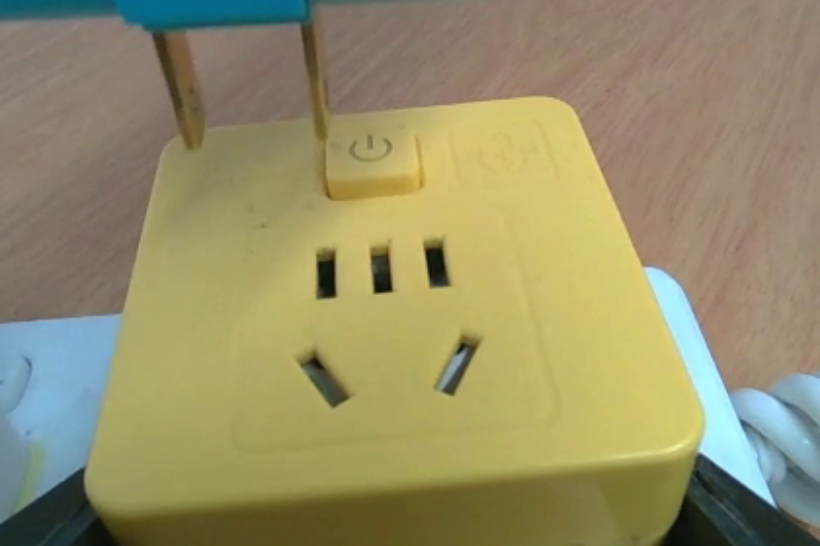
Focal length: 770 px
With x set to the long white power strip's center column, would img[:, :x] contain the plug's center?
no

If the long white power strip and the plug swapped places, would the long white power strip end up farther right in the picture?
yes

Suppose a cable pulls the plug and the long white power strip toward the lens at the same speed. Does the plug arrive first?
yes

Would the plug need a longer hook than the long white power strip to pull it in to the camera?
no

